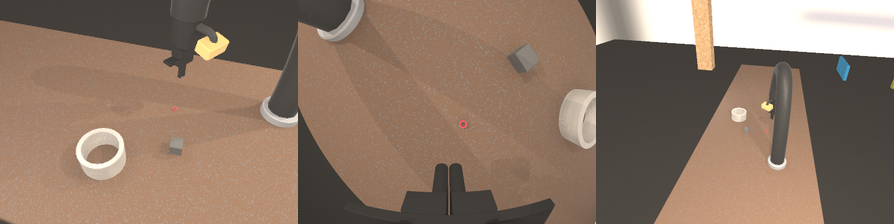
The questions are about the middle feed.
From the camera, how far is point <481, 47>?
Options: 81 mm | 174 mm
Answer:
174 mm
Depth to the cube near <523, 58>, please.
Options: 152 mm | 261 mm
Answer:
152 mm
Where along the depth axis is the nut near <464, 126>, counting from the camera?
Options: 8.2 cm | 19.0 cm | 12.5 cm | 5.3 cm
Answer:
19.0 cm
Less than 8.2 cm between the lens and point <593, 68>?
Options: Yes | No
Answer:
No
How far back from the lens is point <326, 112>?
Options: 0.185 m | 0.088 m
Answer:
0.185 m
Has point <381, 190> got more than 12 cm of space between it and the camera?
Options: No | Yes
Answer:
Yes
